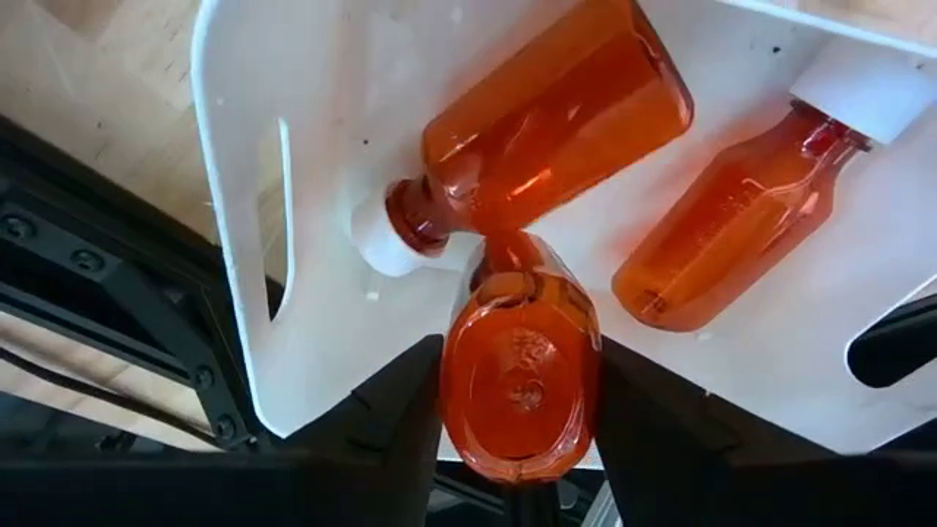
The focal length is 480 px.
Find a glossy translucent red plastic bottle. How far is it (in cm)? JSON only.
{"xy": [519, 372], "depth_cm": 8.9}
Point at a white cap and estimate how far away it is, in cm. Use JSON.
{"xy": [867, 82], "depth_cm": 12.7}
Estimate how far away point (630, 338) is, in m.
0.208
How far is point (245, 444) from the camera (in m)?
0.185
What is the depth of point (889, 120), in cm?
12.6
